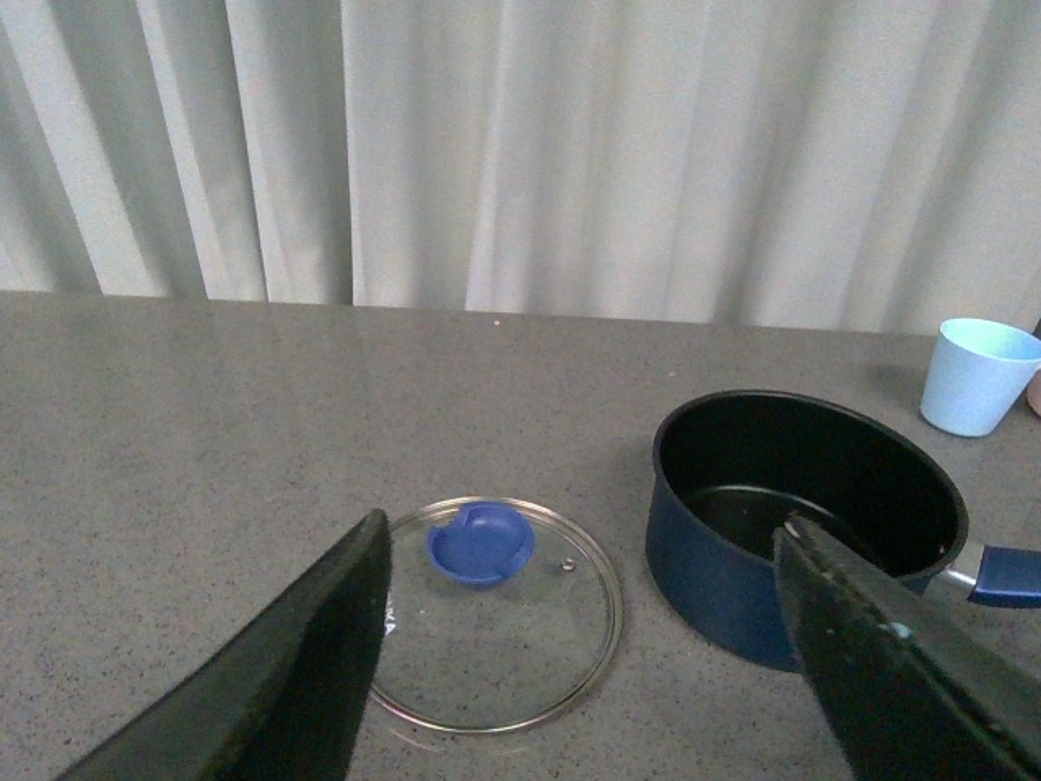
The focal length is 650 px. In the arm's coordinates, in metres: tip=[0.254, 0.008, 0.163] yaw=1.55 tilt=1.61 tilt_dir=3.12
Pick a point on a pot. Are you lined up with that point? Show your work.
Pot: pixel (700, 563)
Going straight down, the gripper lands: below the picture
Gap right in the picture ~ 0.092 m
Gap up in the picture ~ 0.183 m
Picture right, in the arm's axes = (cos(yaw), sin(yaw)) = (cos(1.55), sin(1.55)) = (0.021, 1.000)
Picture up, in the arm's axes = (-sin(yaw), cos(yaw)) = (-1.000, 0.021)
Move = gap right * picture right + gap up * picture up = 0.092 * (0.021, 1.000) + 0.183 * (-1.000, 0.021) = (-0.181, 0.096) m
New position = tip + move = (0.254, 0.008) + (-0.181, 0.096) = (0.073, 0.104) m
Length of the move = sqrt((-0.181)**2 + 0.096**2) = 0.205 m
Lined up (within 0.02 m)? 0.205 >= 0.02, so no
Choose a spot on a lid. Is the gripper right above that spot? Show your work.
Lid: pixel (506, 637)
Going straight down, the gripper lands: below the picture
Gap right in the picture ~ -0.009 m
Gap up in the picture ~ 0.183 m
Picture right, in the arm's axes = (cos(yaw), sin(yaw)) = (cos(1.55), sin(1.55)) = (0.021, 1.000)
Picture up, in the arm's axes = (-sin(yaw), cos(yaw)) = (-1.000, 0.021)
Move = gap right * picture right + gap up * picture up = -0.009 * (0.021, 1.000) + 0.183 * (-1.000, 0.021) = (-0.183, -0.005) m
New position = tip + move = (0.254, 0.008) + (-0.183, -0.005) = (0.071, 0.003) m
Length of the move = sqrt((-0.183)**2 + (-0.005)**2) = 0.183 m
Lined up (within 0.02 m)? 0.183 >= 0.02, so no
